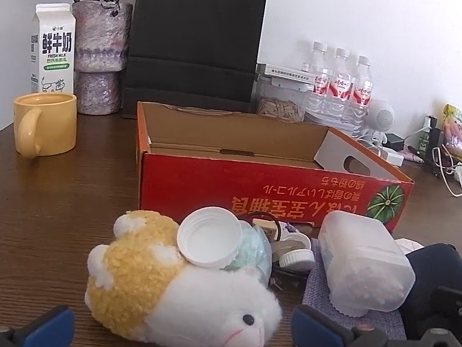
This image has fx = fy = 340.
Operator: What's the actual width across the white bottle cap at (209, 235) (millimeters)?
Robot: 41 mm
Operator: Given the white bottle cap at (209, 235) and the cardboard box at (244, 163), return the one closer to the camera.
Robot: the white bottle cap
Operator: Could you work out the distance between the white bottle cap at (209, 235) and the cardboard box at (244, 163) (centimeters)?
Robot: 11.6 cm
